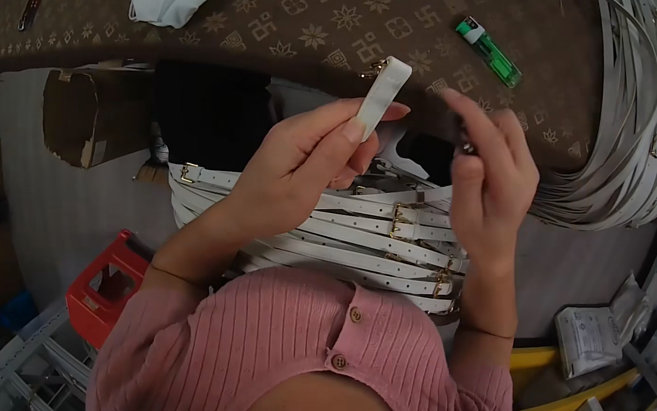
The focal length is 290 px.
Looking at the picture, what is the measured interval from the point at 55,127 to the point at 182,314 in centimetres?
90.0

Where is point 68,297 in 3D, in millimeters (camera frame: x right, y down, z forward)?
(-968, 378, 702)

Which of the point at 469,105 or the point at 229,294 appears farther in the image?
the point at 229,294

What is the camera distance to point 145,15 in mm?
188

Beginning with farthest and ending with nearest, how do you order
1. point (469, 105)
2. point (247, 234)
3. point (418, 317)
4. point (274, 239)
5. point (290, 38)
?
point (274, 239) > point (418, 317) > point (290, 38) > point (247, 234) > point (469, 105)

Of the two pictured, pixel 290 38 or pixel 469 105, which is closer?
pixel 469 105

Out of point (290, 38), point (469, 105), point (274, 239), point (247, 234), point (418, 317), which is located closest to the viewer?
point (469, 105)

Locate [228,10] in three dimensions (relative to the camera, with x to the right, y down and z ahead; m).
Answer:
(-0.090, -0.176, 0.205)

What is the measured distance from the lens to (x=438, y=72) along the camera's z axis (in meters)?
0.219

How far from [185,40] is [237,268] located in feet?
0.844

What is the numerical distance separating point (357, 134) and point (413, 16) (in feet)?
0.468

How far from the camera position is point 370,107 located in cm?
15.9

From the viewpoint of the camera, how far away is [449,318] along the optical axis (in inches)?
13.95

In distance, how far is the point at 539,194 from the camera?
35.8 centimetres

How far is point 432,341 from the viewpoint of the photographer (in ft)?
0.753

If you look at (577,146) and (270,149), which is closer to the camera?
(270,149)

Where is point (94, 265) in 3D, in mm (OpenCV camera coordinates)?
(-912, 261, 833)

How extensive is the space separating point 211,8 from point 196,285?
28.6 cm

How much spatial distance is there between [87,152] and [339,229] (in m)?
0.757

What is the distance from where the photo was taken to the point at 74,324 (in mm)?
717

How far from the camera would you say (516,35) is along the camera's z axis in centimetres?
20.1

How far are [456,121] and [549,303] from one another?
1785 mm

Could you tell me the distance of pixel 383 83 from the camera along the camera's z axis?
0.148 m
